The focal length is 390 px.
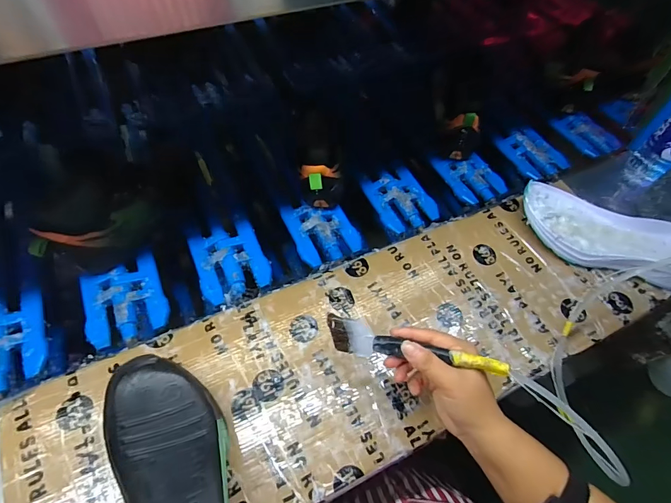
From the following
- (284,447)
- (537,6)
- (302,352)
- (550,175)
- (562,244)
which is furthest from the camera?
(537,6)

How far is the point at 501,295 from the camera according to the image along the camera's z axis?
508 mm

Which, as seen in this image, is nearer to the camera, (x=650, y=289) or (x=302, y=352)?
(x=302, y=352)

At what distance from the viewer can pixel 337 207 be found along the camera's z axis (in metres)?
0.634

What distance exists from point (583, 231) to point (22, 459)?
715 millimetres

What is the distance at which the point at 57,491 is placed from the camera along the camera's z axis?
39.1cm

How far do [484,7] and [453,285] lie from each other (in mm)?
1022

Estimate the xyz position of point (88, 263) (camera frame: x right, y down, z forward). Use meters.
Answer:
(-0.332, 0.016, 0.561)

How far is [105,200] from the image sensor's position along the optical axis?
51.7cm

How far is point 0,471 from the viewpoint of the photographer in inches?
15.86

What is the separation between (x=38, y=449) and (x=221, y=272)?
0.265 meters

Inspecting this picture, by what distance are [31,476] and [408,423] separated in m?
0.369

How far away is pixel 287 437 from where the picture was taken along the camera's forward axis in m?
0.416

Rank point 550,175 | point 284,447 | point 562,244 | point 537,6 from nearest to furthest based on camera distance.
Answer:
point 284,447
point 562,244
point 550,175
point 537,6

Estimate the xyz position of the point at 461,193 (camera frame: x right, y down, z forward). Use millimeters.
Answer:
(215, -98, 653)

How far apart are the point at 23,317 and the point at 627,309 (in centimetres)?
79.1

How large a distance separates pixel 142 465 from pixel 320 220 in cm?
37.1

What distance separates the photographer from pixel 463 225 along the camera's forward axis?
0.564 metres

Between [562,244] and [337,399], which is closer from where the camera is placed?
[337,399]

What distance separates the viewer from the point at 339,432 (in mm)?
418

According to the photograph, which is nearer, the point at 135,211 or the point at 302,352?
the point at 302,352

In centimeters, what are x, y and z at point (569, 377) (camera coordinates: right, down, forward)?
(62.1, 33.4, 99.5)

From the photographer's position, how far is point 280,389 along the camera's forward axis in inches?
17.39
